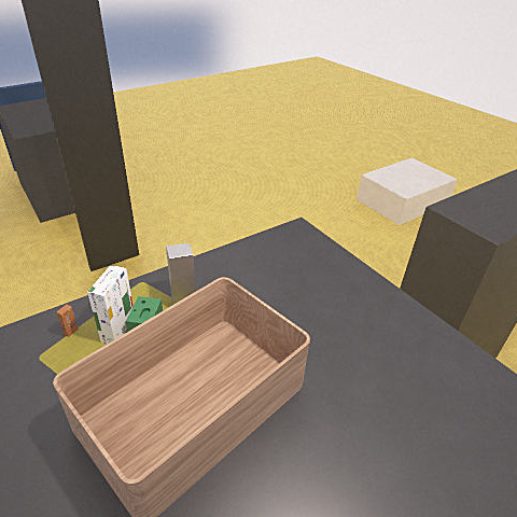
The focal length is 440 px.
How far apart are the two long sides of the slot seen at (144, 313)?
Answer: 0.018 meters
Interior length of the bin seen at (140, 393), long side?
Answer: 0.367 meters
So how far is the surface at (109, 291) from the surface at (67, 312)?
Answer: 0.132 meters
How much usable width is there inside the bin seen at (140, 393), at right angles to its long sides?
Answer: 0.224 meters
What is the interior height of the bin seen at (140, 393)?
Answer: 0.123 meters
